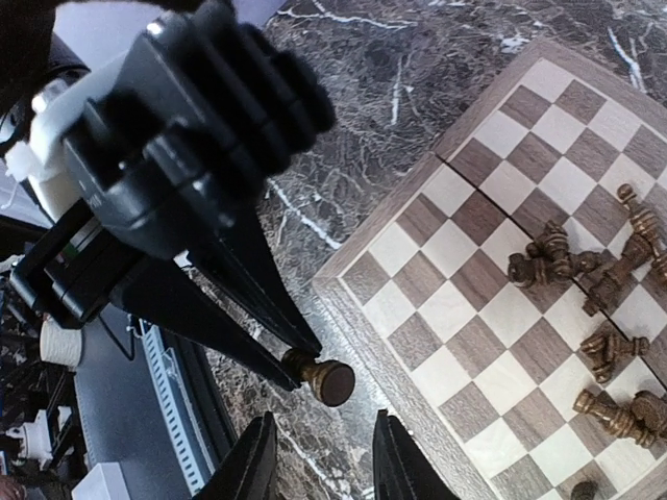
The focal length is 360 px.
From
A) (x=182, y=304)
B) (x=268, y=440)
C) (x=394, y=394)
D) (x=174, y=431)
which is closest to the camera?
(x=268, y=440)

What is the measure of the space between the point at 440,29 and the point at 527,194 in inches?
8.43

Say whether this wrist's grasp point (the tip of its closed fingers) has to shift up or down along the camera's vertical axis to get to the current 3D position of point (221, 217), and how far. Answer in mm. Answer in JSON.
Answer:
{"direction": "up", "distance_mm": 56}

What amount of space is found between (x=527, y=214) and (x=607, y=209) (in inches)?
2.14

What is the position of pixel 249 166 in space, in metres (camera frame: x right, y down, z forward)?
(-0.008, -0.010, 0.039)

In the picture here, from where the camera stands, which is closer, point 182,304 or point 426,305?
point 182,304

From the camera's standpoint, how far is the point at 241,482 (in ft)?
0.204

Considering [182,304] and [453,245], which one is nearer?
[182,304]

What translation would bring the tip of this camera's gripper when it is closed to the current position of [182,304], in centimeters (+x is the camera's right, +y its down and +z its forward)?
(-4.4, -3.5, 1.2)

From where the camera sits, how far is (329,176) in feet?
1.124

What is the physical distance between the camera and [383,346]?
0.245 metres

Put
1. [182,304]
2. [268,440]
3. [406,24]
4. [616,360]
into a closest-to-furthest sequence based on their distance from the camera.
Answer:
[268,440], [182,304], [616,360], [406,24]

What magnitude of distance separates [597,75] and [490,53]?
4.25 inches

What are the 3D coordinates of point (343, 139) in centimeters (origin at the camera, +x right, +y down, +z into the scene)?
(2.0, -11.1, 34.4)

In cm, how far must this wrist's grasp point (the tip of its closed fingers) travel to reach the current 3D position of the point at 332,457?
21.4

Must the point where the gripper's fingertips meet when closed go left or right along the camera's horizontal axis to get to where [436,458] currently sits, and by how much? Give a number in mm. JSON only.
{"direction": "right", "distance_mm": 74}

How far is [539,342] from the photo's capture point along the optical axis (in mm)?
183

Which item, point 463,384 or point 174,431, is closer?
point 463,384

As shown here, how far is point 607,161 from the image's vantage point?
0.578 feet

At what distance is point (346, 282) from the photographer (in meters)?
0.274

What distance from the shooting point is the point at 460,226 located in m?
0.230

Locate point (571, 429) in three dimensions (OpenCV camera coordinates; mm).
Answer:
(146, 105, 156)

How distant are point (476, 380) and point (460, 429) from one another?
0.112 feet

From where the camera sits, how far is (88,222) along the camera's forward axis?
95mm

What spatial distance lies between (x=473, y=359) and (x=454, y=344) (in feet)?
0.054

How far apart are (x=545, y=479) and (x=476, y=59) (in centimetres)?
33.4

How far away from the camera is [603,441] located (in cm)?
14.2
